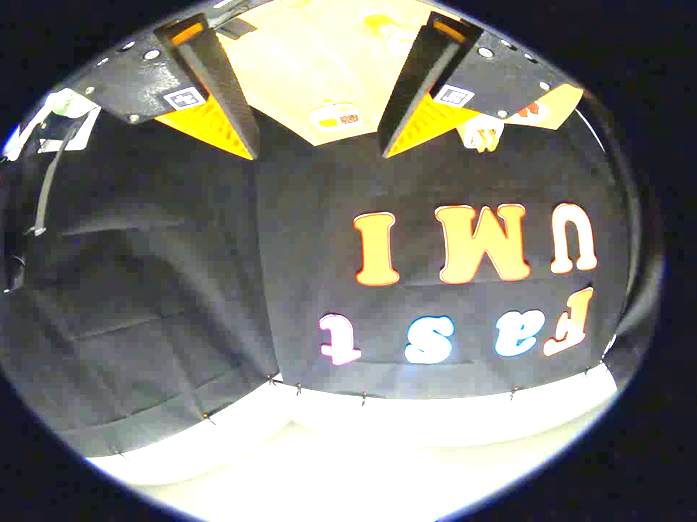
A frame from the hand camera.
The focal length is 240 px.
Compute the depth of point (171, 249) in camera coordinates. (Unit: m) 0.679
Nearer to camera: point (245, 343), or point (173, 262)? point (173, 262)
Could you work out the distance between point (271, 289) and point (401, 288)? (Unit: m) 0.600
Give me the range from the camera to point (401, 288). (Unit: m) 0.882
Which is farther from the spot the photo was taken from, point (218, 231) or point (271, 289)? point (271, 289)
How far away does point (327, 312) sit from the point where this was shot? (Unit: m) 1.000
